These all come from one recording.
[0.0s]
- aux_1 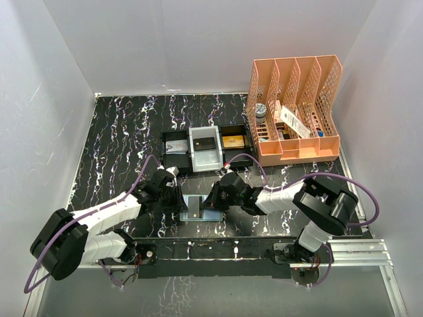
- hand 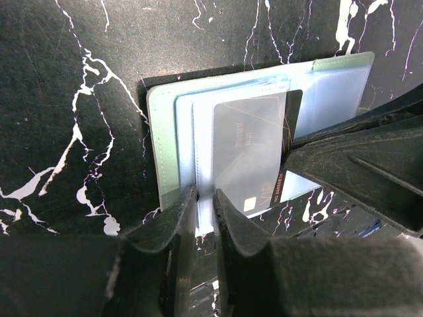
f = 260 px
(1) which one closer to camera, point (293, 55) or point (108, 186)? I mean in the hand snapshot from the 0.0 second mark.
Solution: point (108, 186)
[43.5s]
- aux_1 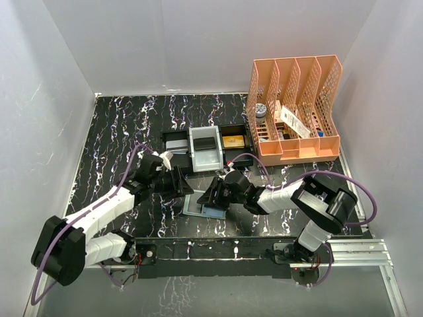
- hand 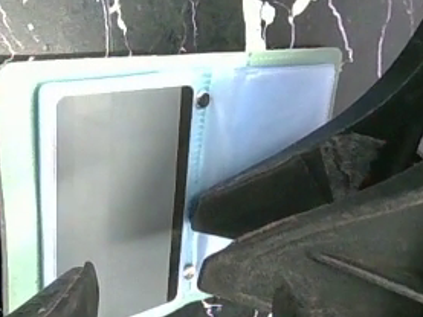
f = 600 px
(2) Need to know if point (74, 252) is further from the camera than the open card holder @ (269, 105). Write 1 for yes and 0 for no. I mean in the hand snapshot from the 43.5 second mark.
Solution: 0
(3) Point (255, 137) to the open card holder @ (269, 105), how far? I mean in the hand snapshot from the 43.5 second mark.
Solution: 1.4cm
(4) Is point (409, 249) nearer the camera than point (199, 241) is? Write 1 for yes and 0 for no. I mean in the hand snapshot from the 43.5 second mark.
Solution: 1
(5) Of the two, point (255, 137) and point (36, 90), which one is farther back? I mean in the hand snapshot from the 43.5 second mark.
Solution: point (255, 137)
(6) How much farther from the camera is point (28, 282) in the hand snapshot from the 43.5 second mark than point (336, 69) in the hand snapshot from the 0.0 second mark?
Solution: 2.8cm
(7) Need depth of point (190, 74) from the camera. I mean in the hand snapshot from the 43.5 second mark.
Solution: 21.5cm
